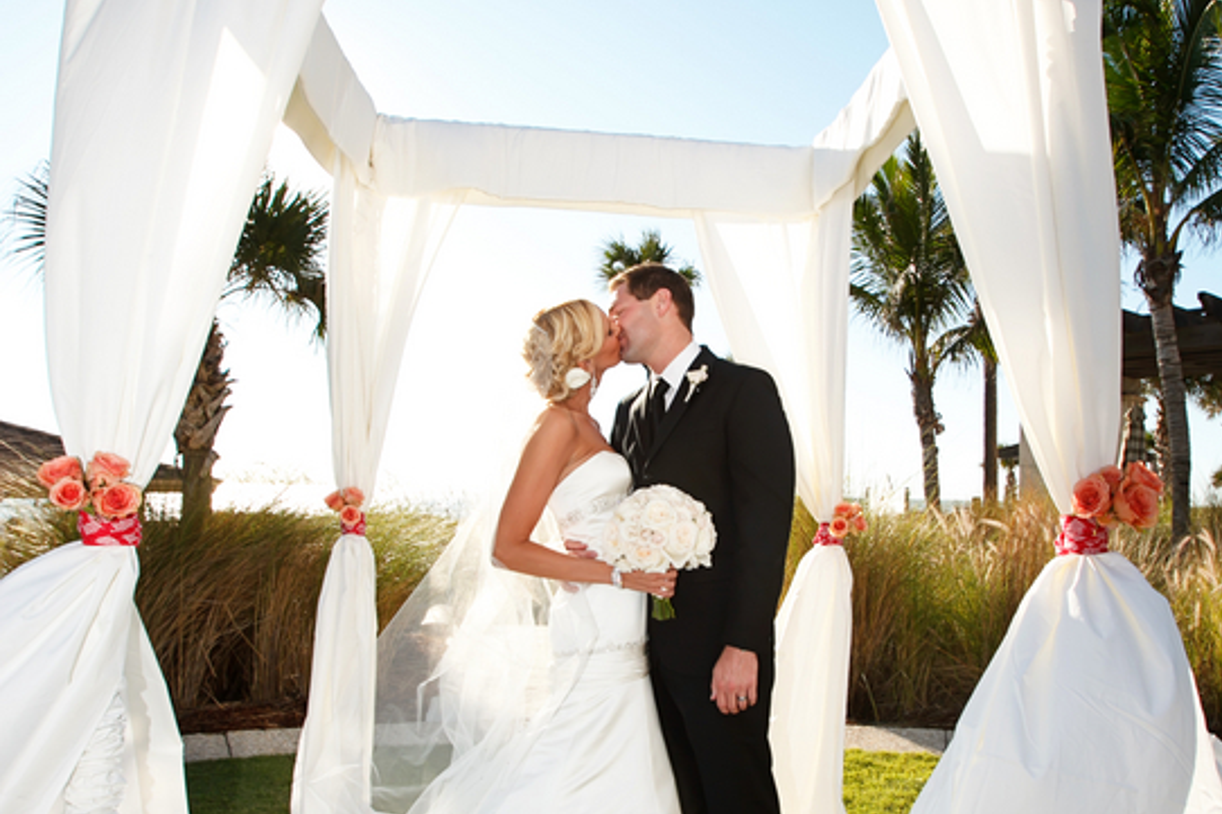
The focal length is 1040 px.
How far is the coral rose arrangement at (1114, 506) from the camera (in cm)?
248.6
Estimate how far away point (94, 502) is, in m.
2.221
